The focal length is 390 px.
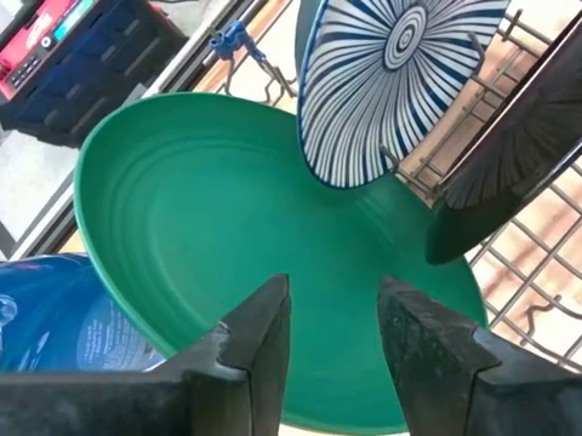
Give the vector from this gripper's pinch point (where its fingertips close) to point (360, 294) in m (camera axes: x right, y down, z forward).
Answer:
(0.031, 0.028, 0.138)

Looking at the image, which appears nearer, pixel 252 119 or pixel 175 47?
pixel 252 119

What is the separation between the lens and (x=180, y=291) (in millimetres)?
190

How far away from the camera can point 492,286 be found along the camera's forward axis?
33.1 cm

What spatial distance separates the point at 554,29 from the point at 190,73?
1.106 feet

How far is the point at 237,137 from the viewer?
26.9 cm

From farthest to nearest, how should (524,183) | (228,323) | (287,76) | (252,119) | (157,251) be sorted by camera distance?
(287,76), (252,119), (157,251), (524,183), (228,323)

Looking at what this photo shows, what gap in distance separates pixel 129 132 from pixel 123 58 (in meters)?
1.125

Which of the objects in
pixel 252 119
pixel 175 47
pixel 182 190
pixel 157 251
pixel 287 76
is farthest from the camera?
pixel 175 47

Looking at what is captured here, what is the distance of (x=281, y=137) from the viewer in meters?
0.285

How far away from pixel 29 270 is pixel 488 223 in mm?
265

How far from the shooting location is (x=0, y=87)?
3.454 feet

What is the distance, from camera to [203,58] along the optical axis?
1.312ft

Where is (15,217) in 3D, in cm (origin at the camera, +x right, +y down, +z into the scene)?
(-104.2, -0.2, 149.2)

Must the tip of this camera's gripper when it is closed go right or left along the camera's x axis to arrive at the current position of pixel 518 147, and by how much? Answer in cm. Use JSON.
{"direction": "right", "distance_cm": 9.1}

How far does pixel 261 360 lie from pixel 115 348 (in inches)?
10.04

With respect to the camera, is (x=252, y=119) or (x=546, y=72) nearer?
(x=546, y=72)

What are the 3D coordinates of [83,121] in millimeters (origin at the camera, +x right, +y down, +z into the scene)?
(-658, -305, 1252)

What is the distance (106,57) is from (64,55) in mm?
115

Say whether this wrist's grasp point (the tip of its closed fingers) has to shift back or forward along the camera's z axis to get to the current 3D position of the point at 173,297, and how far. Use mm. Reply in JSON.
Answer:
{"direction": "forward", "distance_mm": 75}

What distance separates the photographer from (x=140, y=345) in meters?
0.306

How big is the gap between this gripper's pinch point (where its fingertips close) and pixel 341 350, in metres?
0.113

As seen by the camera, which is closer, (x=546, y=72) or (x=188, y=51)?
(x=546, y=72)

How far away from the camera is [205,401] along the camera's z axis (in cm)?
3.9

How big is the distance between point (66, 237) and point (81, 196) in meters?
0.312

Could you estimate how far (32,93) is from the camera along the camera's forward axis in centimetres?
106.7

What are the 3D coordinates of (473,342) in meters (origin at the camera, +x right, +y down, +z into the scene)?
(0.031, 0.021, 0.066)
